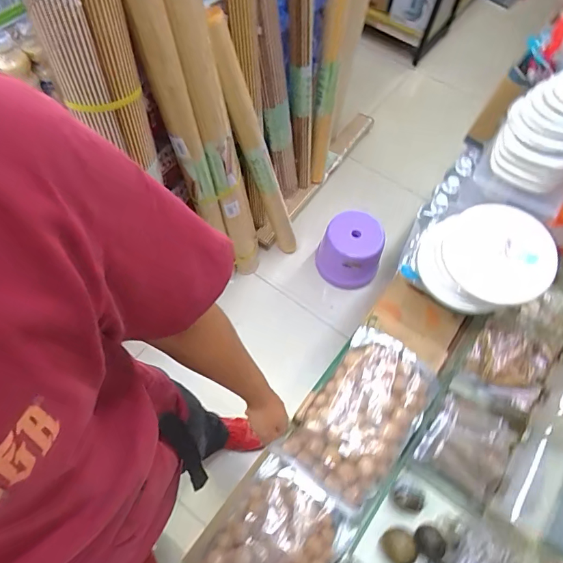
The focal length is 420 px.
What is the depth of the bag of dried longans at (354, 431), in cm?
79.0
